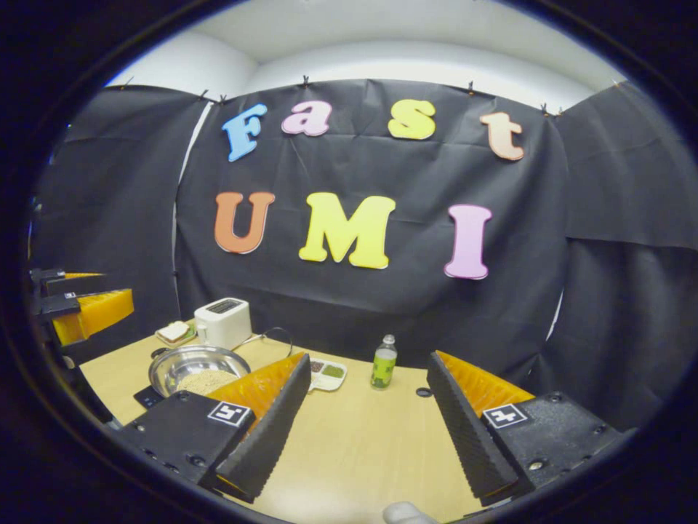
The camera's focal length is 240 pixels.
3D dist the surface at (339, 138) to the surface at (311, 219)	428 millimetres
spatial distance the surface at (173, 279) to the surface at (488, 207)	1444 millimetres
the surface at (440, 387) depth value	111 millimetres
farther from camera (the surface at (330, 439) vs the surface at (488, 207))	The surface at (488, 207)
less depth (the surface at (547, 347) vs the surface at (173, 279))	The surface at (547, 347)
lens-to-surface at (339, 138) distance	894 millimetres
